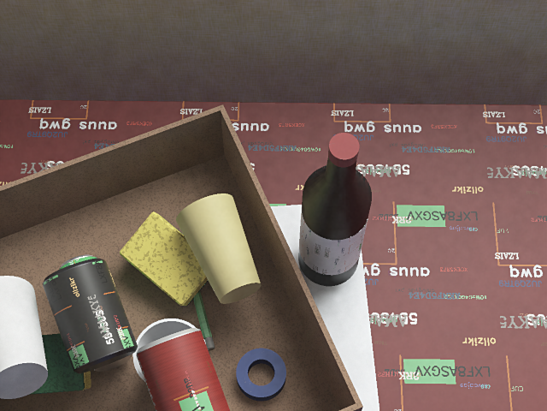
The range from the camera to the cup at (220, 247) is 1.2 m.
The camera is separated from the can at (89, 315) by 1.1 m.
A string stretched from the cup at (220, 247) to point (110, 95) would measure 0.5 m.
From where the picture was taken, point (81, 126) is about 1.3 m away.
